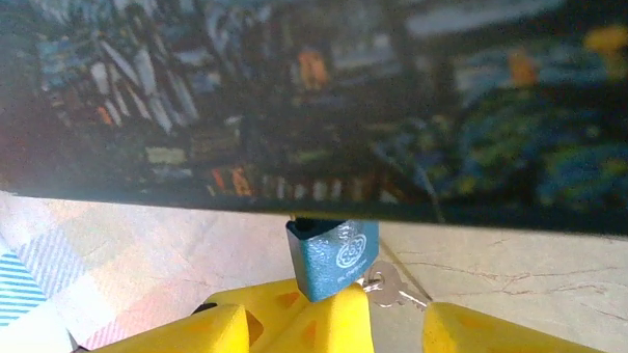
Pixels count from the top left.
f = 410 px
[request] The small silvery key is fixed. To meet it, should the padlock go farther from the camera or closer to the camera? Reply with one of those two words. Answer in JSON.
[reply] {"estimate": "farther"}
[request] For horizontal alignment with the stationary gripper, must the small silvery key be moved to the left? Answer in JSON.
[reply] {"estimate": true}
